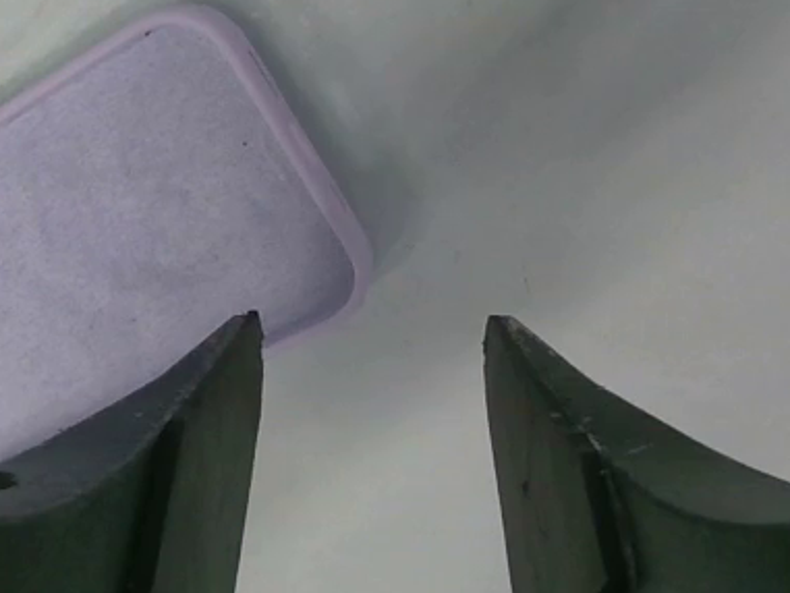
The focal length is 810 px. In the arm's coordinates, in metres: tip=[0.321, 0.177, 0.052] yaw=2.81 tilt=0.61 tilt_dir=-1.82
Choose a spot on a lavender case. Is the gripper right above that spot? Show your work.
Lavender case: pixel (146, 200)
Spot straight below the gripper: (382, 264)
Offset right in the picture ≈ -0.053 m
Offset up in the picture ≈ 0.016 m
Picture right, in the arm's axes = (cos(yaw), sin(yaw)) = (cos(2.81), sin(2.81)) = (-0.946, 0.326)
Picture up, in the arm's axes = (-sin(yaw), cos(yaw)) = (-0.326, -0.946)
Move = offset right × picture right + offset up × picture up = -0.053 × (-0.946, 0.326) + 0.016 × (-0.326, -0.946) = (0.045, -0.032) m
Target = tip + move = (0.321, 0.177) + (0.045, -0.032) = (0.366, 0.145) m
Distance to move = √(0.045² + (-0.032)²) = 0.055 m
Lined up (within 0.02 m)? 0.055 ≥ 0.02, so no
